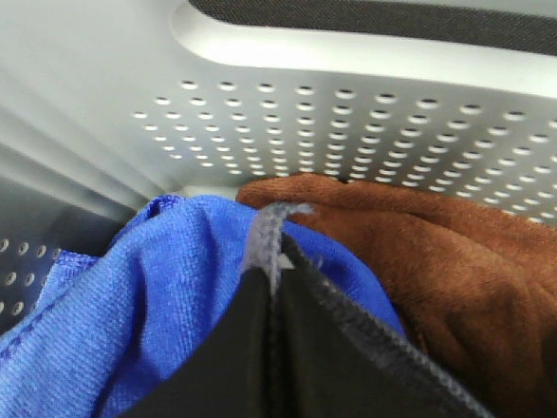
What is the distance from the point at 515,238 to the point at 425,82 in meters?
0.109

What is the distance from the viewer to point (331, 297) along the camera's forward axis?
124 millimetres

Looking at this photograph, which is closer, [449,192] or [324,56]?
[324,56]

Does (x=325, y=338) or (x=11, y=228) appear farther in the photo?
(x=11, y=228)

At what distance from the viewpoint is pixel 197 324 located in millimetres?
144

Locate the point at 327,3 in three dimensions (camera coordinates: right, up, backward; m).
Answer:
(0.010, 0.042, -0.095)

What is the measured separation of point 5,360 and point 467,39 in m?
0.146

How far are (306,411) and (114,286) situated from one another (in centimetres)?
8.9

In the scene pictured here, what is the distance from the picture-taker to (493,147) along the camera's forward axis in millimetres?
135

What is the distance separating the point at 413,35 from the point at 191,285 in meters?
0.094

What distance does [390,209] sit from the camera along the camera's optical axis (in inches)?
7.43

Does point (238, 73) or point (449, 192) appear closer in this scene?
point (238, 73)

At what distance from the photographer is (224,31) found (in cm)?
10.3

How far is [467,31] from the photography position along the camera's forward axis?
0.098 metres

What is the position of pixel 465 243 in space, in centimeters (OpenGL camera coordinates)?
(7.1, -1.3, -18.3)

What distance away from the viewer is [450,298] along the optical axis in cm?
18.0

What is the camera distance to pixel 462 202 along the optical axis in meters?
0.185

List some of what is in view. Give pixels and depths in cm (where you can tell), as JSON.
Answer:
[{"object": "bright blue cloth", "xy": [148, 305], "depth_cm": 14.2}, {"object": "grey perforated basket", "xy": [347, 116], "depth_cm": 13.1}, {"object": "brown cloth", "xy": [441, 267], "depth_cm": 18.0}, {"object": "towel", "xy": [269, 225]}]
